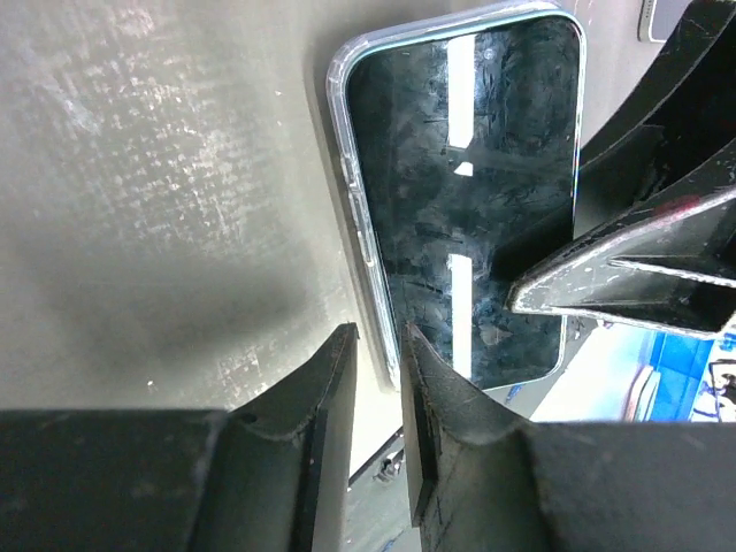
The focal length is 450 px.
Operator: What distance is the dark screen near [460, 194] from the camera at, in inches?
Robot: 5.7 inches.
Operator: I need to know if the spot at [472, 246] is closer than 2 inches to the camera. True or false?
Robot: False.
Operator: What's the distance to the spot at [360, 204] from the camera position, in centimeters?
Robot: 14.2 centimeters.
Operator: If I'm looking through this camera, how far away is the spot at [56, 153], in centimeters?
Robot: 8.8 centimeters.
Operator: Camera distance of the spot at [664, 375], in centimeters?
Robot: 77.6 centimeters.
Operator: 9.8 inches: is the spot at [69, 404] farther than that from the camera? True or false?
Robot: False.
